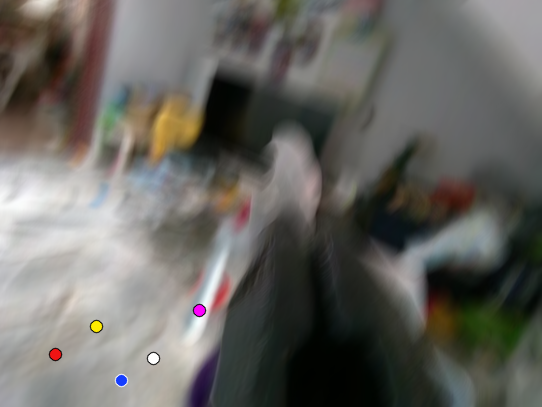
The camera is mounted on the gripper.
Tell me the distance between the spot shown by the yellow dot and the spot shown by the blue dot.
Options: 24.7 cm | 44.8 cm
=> 24.7 cm
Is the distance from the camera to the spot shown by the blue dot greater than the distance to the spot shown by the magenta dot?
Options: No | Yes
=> No
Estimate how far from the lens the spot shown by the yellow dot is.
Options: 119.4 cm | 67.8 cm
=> 119.4 cm
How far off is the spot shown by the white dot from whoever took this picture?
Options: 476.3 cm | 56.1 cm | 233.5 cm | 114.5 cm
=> 114.5 cm
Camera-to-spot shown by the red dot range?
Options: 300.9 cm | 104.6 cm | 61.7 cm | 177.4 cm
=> 104.6 cm
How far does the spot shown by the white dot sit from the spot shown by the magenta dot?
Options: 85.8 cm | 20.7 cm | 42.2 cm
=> 20.7 cm
